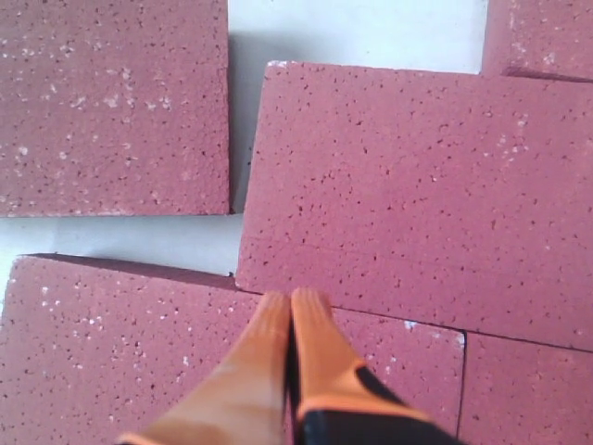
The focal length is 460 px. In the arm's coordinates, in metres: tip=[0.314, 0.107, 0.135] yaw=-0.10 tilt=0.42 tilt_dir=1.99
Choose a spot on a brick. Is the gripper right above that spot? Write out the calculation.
Brick: at (422, 197)
Going straight down, the gripper lands at: (335, 271)
Gap right in the image: about 0.040 m
Gap up in the image: about 0.037 m
Image right, in the arm's axes = (cos(yaw), sin(yaw)) = (cos(-0.10), sin(-0.10)) = (0.995, -0.100)
Image up, in the arm's axes = (-sin(yaw), cos(yaw)) = (0.100, 0.995)
Move = gap right * image right + gap up * image up = 0.040 * (0.995, -0.100) + 0.037 * (0.100, 0.995) = (0.044, 0.033) m
New position = tip + move = (0.314, 0.107) + (0.044, 0.033) = (0.358, 0.140) m
Distance to move = sqrt(0.044^2 + 0.033^2) = 0.055 m
Lined up (within 0.02 m)? 0.055 >= 0.02, so no
